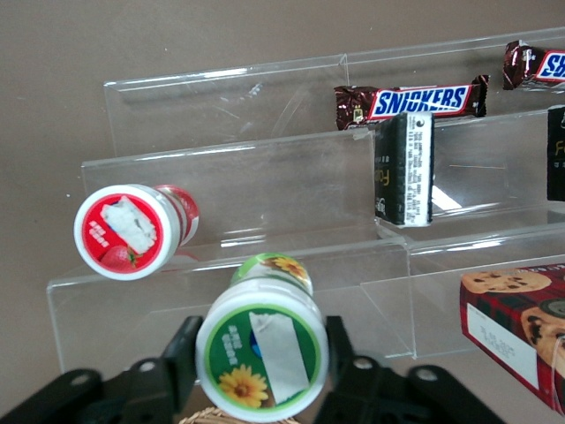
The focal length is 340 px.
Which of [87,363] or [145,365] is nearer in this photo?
[145,365]

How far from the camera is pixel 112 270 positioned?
0.621 ft

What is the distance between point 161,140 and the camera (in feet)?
1.154

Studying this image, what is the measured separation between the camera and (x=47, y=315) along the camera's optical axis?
0.365 metres

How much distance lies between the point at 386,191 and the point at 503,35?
0.261 meters

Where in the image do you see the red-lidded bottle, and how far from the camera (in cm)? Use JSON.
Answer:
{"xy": [126, 229], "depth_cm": 18.7}

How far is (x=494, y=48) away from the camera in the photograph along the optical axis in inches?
14.01

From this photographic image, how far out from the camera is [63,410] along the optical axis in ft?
0.292

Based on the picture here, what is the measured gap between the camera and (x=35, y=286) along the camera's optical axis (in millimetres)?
362

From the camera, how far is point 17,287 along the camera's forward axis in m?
0.361

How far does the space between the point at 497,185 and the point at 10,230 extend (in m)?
0.517

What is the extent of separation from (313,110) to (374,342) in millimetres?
234

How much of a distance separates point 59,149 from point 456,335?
39.8 centimetres

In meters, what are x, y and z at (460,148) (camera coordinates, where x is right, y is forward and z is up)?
(0.181, 0.351, 0.066)

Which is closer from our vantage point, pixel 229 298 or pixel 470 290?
pixel 229 298

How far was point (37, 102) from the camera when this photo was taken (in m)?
0.344

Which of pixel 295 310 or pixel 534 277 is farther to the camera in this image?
pixel 534 277

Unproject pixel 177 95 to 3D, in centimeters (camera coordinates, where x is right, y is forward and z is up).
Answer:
(-11.2, 34.8, 12.0)
